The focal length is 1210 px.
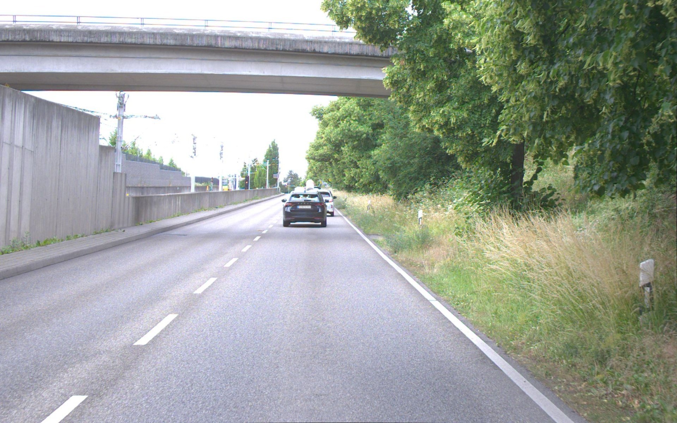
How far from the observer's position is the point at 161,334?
1300cm

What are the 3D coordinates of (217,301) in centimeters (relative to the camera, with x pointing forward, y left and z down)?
(1679, 165, 130)

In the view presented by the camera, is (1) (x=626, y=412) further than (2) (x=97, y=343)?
No

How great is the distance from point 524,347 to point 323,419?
4.34m

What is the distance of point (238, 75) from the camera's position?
124 ft

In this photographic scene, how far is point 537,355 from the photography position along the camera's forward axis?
37.6 feet

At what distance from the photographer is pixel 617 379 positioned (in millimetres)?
9678

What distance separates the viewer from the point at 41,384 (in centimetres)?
961

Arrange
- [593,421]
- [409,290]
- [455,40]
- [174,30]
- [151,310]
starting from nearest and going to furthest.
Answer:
[593,421] → [151,310] → [409,290] → [455,40] → [174,30]

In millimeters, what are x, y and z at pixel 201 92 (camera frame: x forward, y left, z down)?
(42098, 4698, -3970)

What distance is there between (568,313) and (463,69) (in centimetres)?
1312

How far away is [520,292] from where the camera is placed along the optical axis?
14784 millimetres

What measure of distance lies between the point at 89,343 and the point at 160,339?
73 cm

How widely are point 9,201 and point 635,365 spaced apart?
54.7 feet

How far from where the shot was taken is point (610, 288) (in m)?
10.8

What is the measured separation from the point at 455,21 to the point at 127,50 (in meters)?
18.8

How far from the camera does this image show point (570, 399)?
29.7 feet

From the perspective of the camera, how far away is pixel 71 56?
37.8 metres

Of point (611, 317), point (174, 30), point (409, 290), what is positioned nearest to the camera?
point (611, 317)

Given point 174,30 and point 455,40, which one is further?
point 174,30

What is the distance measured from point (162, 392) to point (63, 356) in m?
2.13

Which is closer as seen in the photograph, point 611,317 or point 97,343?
point 611,317

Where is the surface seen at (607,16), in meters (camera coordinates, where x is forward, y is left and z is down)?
(8.31, -1.87, -1.30)
